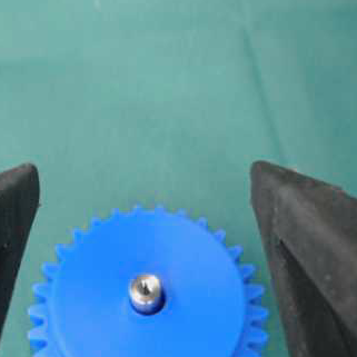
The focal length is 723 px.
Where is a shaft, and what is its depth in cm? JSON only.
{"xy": [146, 290], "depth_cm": 24.5}
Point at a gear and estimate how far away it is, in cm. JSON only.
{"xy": [244, 338], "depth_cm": 24.6}
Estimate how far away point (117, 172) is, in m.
0.33
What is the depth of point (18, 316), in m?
0.30
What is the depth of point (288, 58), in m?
0.36
